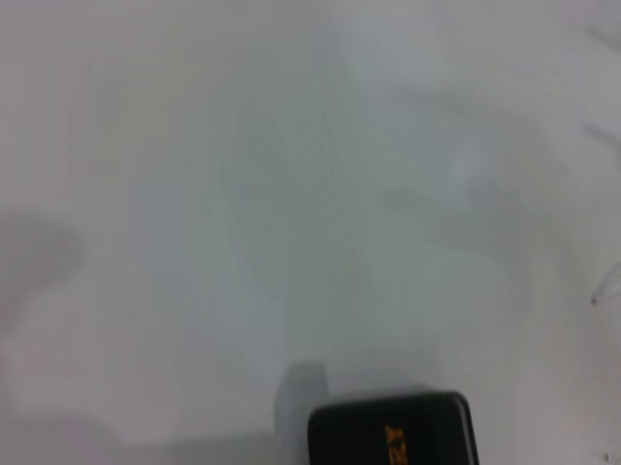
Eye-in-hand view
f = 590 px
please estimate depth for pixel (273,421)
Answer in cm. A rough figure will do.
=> 26 centimetres
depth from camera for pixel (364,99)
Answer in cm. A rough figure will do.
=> 32 centimetres
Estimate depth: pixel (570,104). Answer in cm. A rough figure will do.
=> 36 centimetres
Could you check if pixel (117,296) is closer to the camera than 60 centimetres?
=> Yes
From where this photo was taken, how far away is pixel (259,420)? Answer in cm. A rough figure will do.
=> 26 centimetres
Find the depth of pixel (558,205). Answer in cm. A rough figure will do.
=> 34 centimetres
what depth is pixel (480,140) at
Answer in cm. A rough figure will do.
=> 34 centimetres
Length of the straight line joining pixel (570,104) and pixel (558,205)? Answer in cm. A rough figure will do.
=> 7 centimetres
